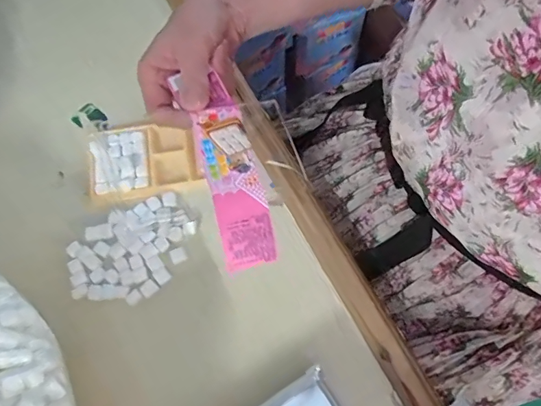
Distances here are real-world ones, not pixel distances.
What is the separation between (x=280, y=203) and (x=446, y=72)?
203mm

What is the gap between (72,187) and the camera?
0.41m

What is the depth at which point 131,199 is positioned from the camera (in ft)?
1.28

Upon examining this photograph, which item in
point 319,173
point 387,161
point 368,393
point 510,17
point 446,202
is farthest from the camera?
point 319,173

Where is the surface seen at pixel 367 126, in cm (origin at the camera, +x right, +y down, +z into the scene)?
(9.8, -7.7, 41.5)

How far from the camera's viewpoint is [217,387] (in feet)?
1.18

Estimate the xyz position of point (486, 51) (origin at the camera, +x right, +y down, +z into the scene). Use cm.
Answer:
(10.9, -7.6, 20.5)

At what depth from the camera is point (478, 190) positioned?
23.2 centimetres

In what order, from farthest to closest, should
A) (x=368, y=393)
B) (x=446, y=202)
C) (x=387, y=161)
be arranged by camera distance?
1. (x=387, y=161)
2. (x=368, y=393)
3. (x=446, y=202)

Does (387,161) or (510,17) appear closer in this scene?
(510,17)

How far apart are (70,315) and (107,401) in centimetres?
7.7

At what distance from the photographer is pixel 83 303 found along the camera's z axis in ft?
1.19

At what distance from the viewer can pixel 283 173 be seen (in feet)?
1.32

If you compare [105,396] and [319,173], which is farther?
[319,173]

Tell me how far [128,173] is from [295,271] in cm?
18.2

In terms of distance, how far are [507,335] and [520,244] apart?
169 mm

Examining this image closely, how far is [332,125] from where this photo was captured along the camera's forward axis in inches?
17.51

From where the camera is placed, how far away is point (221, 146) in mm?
290

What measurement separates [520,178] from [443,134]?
5.0 cm

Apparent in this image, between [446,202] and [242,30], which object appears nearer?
[446,202]

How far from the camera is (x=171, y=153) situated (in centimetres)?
40.3

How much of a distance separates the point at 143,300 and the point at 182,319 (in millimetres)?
38

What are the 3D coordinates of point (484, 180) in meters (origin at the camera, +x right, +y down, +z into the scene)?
(0.119, -0.012, 0.227)
